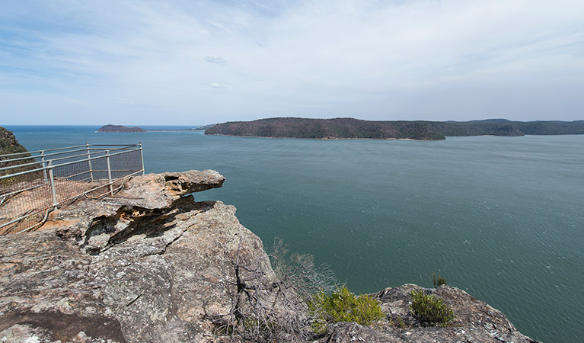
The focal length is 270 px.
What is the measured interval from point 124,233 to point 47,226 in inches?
98.2

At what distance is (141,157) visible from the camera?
1106cm

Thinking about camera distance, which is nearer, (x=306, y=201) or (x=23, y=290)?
(x=23, y=290)

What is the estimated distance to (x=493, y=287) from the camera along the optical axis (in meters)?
17.5

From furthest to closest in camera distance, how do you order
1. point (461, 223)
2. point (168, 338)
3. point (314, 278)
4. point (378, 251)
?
point (461, 223)
point (378, 251)
point (314, 278)
point (168, 338)

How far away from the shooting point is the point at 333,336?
616 cm

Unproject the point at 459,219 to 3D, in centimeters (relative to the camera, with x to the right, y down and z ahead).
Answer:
(1708, 493, 2747)

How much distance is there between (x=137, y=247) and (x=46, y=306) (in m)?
4.30

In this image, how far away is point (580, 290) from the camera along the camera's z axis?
55.9ft

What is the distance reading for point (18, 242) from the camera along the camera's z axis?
5.23 meters

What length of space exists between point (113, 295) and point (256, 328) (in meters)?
3.04

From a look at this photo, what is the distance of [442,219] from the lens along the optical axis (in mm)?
27422

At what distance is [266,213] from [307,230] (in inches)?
222

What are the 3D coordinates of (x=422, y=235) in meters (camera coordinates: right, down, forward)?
(11.65, 5.69, 24.09)

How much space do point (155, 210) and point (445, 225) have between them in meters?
26.0

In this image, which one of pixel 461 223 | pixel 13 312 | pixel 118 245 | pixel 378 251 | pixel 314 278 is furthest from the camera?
pixel 461 223

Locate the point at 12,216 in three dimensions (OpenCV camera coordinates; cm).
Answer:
(-657, 105, 633)

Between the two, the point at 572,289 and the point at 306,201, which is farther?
the point at 306,201

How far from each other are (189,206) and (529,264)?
2393 centimetres

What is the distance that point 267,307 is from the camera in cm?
712

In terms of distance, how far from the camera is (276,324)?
21.4 ft

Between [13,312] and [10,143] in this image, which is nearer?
[13,312]

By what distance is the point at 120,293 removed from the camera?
5.56 meters
